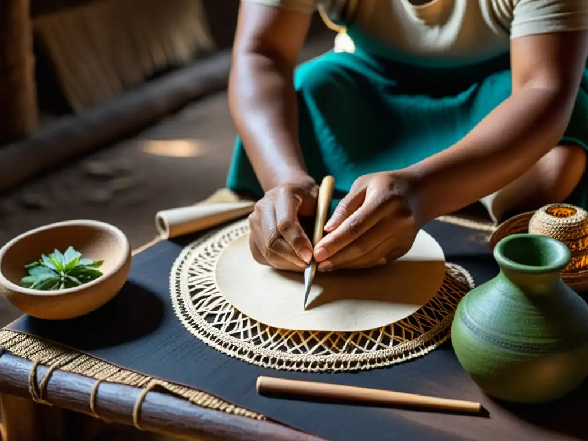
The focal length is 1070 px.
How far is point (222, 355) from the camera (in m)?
1.18
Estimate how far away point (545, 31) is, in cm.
135.1
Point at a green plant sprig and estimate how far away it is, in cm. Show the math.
Location: (60, 271)
Endpoints: (20, 279), (103, 262)
Size in pixels = √((103 - 20)² + (279 - 262)²) = 85 px
Real size ≈ 9.9 cm
Distance from the camera = focal length · real size / size in pixels = 1070 · 9.9 / 85 = 124.6 cm
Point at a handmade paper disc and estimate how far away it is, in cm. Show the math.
Location: (332, 289)
Endpoints: (221, 292), (440, 285)
Size in pixels = √((440 - 221)² + (292 - 285)²) = 219 px
Real size ≈ 25.6 cm
Distance from the camera = focal length · real size / size in pixels = 1070 · 25.6 / 219 = 125.1 cm
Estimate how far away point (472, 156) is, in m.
1.32
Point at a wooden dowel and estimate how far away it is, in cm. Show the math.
Location: (362, 394)
Endpoints: (258, 383), (480, 408)
Size in pixels = √((480 - 258)² + (408 - 383)²) = 223 px
Real size ≈ 23.0 cm
Distance from the camera = focal length · real size / size in pixels = 1070 · 23.0 / 223 = 110.4 cm
